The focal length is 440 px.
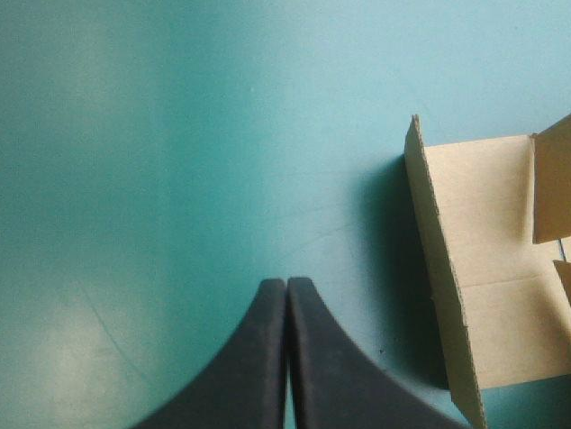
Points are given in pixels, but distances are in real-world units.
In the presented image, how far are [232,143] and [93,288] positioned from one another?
146 mm

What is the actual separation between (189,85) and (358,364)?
31.1cm

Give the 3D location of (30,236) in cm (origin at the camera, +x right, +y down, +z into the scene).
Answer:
(-18.5, 1.6, 32.5)

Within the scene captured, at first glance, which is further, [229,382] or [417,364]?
[417,364]

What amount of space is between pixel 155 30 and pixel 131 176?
12.2 centimetres

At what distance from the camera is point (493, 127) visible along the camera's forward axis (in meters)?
0.351

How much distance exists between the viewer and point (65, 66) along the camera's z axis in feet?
1.135

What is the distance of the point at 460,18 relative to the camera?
14.37 inches

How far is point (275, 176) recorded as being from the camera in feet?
1.111

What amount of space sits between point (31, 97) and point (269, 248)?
21.7 cm

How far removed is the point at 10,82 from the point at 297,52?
0.225 metres

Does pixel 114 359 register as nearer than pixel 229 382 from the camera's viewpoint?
No

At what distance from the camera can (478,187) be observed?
0.341 metres

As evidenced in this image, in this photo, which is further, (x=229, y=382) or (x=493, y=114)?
(x=493, y=114)

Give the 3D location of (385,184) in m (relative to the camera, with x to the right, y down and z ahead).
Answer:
(0.077, -0.023, 0.341)

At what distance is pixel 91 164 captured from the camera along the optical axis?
1.098ft

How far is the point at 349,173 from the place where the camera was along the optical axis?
13.45 inches

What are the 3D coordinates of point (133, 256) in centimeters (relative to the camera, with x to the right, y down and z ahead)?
(-11.0, 3.0, 32.6)

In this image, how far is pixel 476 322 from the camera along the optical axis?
322mm

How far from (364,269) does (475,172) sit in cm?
11.4

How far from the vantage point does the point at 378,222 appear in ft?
1.101
